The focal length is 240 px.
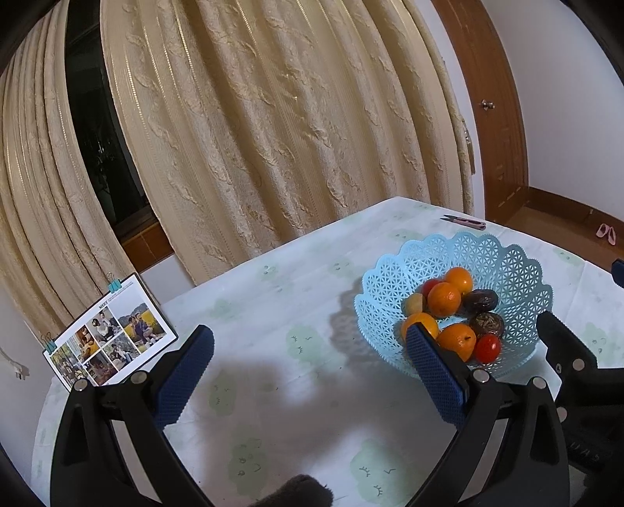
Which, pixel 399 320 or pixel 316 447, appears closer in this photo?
pixel 316 447

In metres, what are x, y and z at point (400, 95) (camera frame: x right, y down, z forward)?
(0.321, -0.571, 0.665)

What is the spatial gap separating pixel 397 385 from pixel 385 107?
0.85 m

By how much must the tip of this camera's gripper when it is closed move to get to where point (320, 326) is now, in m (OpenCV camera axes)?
(0.014, 0.056, 0.177)

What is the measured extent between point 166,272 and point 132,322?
0.41 meters

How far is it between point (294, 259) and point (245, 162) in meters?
0.39

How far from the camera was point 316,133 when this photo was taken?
2.014ft

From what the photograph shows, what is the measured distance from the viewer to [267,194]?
27.76 inches

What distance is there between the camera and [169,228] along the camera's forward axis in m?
0.57

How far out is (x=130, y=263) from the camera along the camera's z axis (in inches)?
23.26

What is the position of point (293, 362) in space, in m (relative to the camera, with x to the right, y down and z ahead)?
(-0.020, 0.126, 0.268)

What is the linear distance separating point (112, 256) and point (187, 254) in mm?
250

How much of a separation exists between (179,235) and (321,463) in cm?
63.9

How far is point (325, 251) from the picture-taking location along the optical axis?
0.47 meters

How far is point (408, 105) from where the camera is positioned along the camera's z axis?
74.2 cm

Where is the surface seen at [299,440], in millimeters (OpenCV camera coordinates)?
(-10, 172, 178)

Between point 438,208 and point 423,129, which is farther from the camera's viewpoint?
point 423,129

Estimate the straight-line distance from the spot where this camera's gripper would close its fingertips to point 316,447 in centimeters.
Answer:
14.2

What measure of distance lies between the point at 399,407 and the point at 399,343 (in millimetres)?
70

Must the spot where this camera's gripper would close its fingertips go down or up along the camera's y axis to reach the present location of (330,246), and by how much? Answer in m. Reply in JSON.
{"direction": "up", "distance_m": 0.057}

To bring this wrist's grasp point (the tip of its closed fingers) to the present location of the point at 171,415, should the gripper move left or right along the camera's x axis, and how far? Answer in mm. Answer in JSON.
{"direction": "left", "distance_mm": 48}

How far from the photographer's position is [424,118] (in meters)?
0.74

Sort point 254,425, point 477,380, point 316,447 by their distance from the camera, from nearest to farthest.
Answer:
1. point 477,380
2. point 316,447
3. point 254,425

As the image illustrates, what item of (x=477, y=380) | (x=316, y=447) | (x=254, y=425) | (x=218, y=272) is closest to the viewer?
(x=477, y=380)

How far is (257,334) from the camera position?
33.2 centimetres

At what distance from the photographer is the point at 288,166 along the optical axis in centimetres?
72.3
